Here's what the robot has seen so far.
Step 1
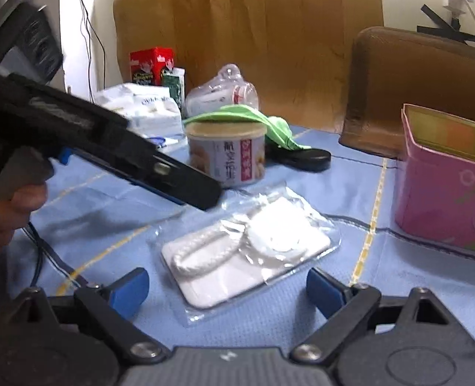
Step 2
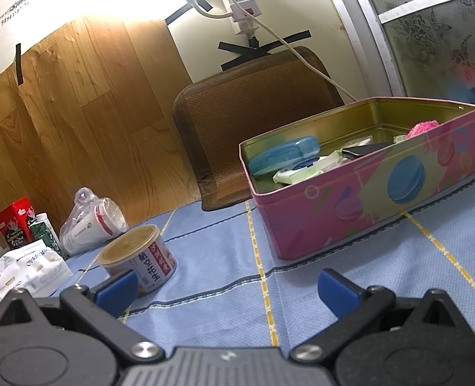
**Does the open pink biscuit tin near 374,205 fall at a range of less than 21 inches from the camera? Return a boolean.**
true

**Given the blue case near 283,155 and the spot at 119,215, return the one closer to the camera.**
the blue case near 283,155

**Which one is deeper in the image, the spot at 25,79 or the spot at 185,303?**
the spot at 25,79

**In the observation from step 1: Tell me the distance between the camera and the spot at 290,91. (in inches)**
22.9 inches

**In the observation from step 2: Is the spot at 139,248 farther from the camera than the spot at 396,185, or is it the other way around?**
the spot at 139,248

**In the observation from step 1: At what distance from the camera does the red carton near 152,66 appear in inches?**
22.8 inches

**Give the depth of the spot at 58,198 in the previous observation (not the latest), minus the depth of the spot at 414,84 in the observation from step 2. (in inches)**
-8.5 inches

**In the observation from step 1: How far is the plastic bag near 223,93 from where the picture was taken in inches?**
21.9 inches

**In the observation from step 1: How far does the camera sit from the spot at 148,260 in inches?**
7.0 inches

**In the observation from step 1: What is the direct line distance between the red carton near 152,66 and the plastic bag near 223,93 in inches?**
7.6 inches

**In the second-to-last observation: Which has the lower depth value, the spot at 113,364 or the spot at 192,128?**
the spot at 113,364

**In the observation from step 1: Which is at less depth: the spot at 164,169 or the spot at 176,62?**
the spot at 164,169

